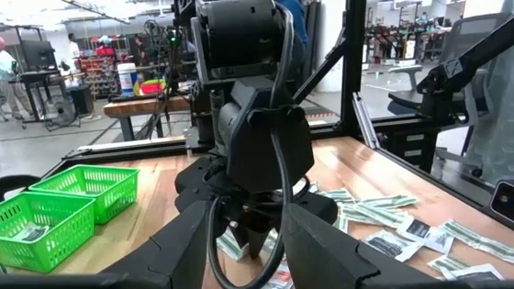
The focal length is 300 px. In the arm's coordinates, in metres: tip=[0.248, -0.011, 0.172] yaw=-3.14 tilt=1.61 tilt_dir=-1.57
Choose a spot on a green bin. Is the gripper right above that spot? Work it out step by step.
Green bin: at (112, 194)
Going straight down, the gripper lands: below the picture
Offset right in the picture ≈ -0.202 m
Offset up in the picture ≈ 0.343 m
Picture right, in the arm's axes = (cos(yaw), sin(yaw)) = (cos(-3.14), sin(-3.14)) = (-1.000, -0.002)
Picture up, in the arm's axes = (-sin(yaw), cos(yaw)) = (0.002, -1.000)
Move = offset right × picture right + offset up × picture up = -0.202 × (-1.000, -0.002) + 0.343 × (0.002, -1.000) = (0.203, -0.343) m
New position = tip + move = (0.248, -0.011) + (0.203, -0.343) = (0.451, -0.354) m
Distance to move = √(0.203² + (-0.343)²) = 0.399 m
Lined up (within 0.02 m)? 0.399 ≥ 0.02, so no
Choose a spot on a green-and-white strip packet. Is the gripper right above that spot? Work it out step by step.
Green-and-white strip packet: at (481, 243)
Going straight down, the gripper lands: below the picture
Offset right in the picture ≈ 0.280 m
Offset up in the picture ≈ 0.210 m
Picture right, in the arm's axes = (cos(yaw), sin(yaw)) = (cos(-3.14), sin(-3.14)) = (-1.000, -0.002)
Picture up, in the arm's axes = (-sin(yaw), cos(yaw)) = (0.002, -1.000)
Move = offset right × picture right + offset up × picture up = 0.280 × (-1.000, -0.002) + 0.210 × (0.002, -1.000) = (-0.280, -0.211) m
New position = tip + move = (0.248, -0.011) + (-0.280, -0.211) = (-0.032, -0.222) m
Distance to move = √((-0.280)² + (-0.211)²) = 0.351 m
Lined up (within 0.02 m)? 0.351 ≥ 0.02, so no
